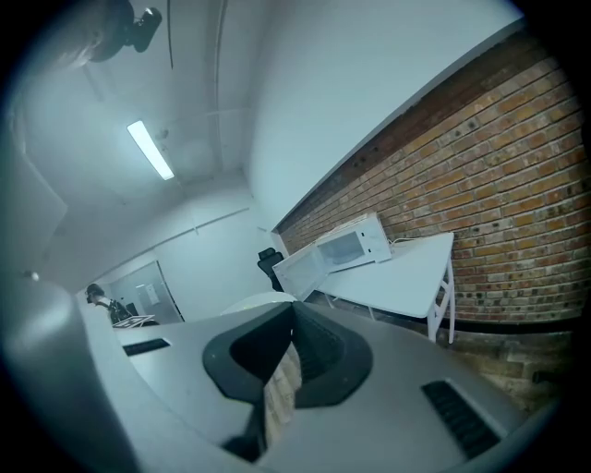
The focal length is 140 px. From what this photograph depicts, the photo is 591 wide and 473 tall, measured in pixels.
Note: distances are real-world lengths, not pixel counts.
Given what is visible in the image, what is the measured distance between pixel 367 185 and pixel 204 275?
3.08 m

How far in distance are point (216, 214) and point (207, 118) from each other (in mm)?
1847

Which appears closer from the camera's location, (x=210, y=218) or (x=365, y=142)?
(x=365, y=142)

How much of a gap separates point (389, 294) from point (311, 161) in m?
1.10

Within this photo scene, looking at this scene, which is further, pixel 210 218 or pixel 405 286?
pixel 210 218

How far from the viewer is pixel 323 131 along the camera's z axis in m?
0.87

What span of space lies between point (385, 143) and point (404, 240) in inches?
25.11

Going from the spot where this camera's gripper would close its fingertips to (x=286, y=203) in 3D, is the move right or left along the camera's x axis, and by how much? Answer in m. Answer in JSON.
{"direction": "left", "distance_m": 0.120}

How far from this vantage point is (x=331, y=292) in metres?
0.65

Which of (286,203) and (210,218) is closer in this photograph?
(286,203)

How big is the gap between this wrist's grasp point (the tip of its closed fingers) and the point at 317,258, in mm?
814

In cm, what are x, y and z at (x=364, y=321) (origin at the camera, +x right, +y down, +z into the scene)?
(4.0, 5.1, 7.0)

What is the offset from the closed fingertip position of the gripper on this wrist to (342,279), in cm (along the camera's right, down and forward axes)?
(26.2, 19.9, 63.4)

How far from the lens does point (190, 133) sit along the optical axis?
62.48 inches

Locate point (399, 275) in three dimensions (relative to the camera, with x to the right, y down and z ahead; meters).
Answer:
(0.405, 0.163, 0.466)

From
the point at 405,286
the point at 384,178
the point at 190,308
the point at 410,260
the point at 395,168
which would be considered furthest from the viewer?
the point at 190,308

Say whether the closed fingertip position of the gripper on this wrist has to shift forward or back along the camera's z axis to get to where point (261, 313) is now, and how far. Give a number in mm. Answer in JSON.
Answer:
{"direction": "back", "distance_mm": 23}

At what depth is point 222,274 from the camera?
2.60m

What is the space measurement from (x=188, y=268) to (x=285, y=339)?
10.589ft

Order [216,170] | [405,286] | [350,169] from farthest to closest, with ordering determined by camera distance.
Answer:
[216,170] > [350,169] > [405,286]

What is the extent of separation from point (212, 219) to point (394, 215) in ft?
10.16

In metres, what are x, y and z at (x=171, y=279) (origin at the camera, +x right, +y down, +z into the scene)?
(-2.559, 0.924, 2.223)

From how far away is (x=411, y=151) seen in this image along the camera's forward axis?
1.877 ft

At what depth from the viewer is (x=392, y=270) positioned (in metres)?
0.54

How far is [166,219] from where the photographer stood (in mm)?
2371

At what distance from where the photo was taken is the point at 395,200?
775 millimetres

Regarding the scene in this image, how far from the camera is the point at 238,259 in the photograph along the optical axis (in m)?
2.77
